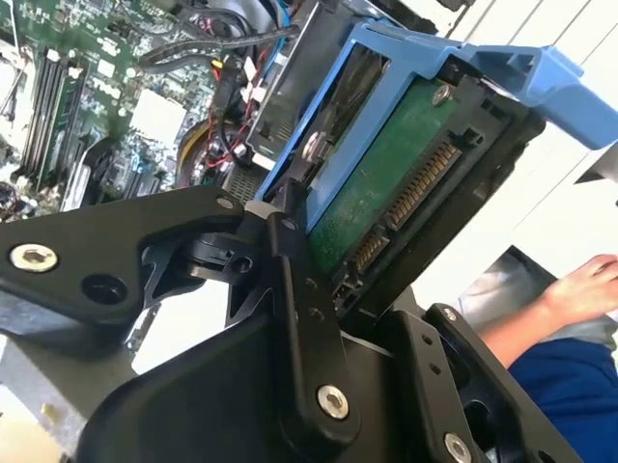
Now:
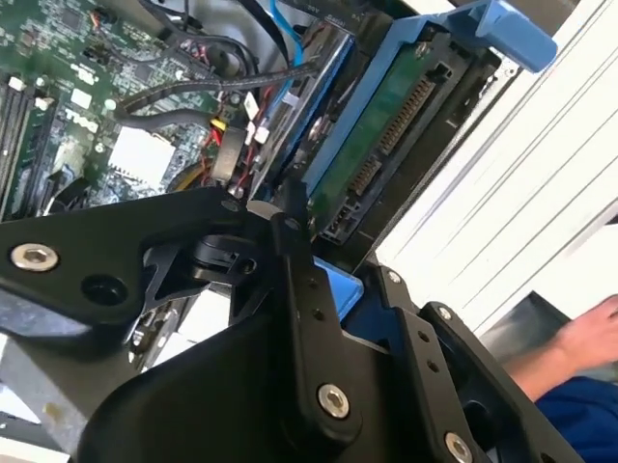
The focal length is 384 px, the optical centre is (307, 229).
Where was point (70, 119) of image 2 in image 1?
[97, 87]
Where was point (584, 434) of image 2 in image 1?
[570, 386]
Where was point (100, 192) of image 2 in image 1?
[123, 152]
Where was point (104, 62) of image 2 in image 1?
[125, 35]
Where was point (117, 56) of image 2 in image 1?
[136, 29]
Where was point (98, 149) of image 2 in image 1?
[120, 113]
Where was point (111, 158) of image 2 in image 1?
[132, 121]
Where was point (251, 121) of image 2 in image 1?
[250, 81]
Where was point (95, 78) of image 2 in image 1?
[117, 50]
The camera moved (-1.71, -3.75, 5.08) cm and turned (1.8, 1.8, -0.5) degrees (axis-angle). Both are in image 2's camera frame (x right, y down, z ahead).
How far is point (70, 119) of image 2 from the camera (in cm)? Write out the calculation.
Same point in image 1: (97, 87)
Lens distortion: small
Corrected for the turn = (97, 87) rotated by (-1.8, -1.8, 0.5) degrees = (85, 96)
Parallax in y = 96 - 119 = -23 px
Pixels from centre = 96 - 229 = -133 px
Depth = (focal length * move down - pixels from centre * move ahead) / parallax = (384 * (-3.75) - (-133) * 5.08) / (-23) = (-1440 - (-675.64)) / (-23) = -764.36 / (-23) = 33.2 cm
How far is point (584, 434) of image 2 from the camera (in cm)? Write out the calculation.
Same point in image 1: (570, 386)
Lens distortion: small
Corrected for the turn = (570, 386) rotated by (-1.8, -1.8, 0.5) degrees = (555, 399)
Parallax in y = 399 - 434 = -35 px
Pixels from centre = 399 - 229 = 170 px
Depth = (focal length * move down - pixels from centre * move ahead) / parallax = (384 * (-3.75) - 170 * 5.08) / (-35) = (-1440 - 863.6) / (-35) = -2303.6 / (-35) = 65.8 cm
